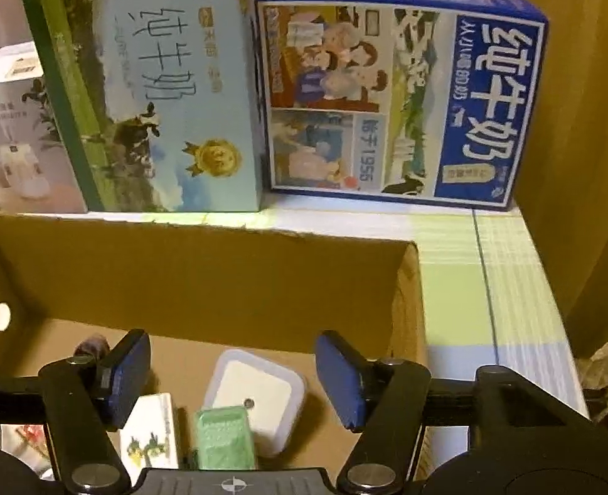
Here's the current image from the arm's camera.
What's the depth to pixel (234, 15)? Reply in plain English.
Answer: About 36.3 cm.
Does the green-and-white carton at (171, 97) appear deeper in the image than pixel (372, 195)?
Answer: no
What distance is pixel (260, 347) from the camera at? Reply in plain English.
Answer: I'd estimate 37.9 cm.
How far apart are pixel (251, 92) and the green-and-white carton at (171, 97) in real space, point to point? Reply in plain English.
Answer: Around 7.6 cm, point to point.
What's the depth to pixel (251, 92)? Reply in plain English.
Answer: Roughly 42.1 cm from the viewpoint.
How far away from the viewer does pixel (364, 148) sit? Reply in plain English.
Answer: It's roughly 48.8 cm from the lens.
